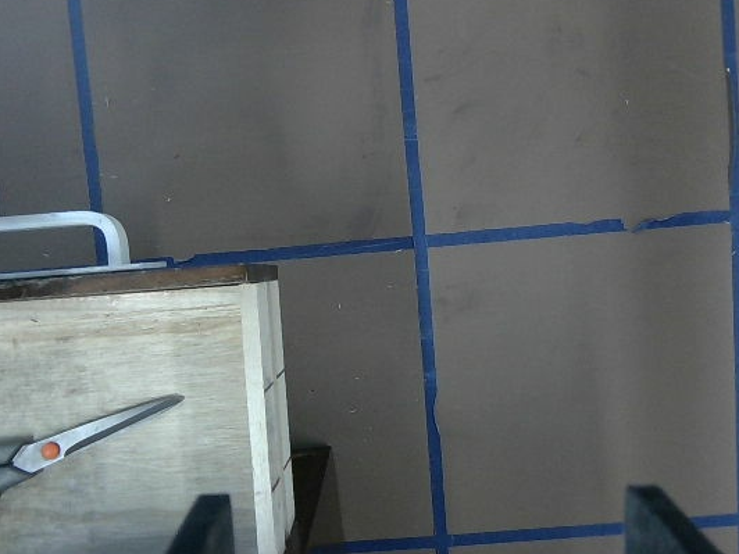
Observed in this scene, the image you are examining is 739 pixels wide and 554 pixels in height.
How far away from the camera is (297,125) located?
0.481 meters

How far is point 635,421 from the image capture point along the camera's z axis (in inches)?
19.54

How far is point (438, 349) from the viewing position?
1.625ft

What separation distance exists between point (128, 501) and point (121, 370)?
3.08 inches

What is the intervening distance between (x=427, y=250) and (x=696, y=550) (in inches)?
14.92

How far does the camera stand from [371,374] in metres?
0.499

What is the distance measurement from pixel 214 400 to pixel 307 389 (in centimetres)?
13.0

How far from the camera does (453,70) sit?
0.473 meters

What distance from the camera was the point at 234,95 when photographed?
18.89 inches

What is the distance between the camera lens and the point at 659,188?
478 millimetres

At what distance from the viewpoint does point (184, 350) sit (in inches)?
14.91

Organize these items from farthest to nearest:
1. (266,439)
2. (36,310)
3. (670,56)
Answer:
1. (670,56)
2. (36,310)
3. (266,439)

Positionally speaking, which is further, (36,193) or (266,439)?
(36,193)

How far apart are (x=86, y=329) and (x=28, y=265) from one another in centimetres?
15.7

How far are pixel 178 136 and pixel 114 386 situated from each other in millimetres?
199

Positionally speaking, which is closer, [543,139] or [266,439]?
[266,439]

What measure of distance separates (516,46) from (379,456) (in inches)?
12.86

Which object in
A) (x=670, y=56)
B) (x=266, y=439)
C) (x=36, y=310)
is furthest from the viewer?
(x=670, y=56)

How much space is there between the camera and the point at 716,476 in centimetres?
49.9

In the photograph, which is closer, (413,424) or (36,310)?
(36,310)

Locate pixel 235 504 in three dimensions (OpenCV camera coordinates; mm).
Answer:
(-79, 134, 381)

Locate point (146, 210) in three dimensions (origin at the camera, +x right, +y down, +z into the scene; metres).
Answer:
(-0.169, -0.051, 0.491)

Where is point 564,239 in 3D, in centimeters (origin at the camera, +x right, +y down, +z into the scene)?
(14.7, -2.8, 48.4)
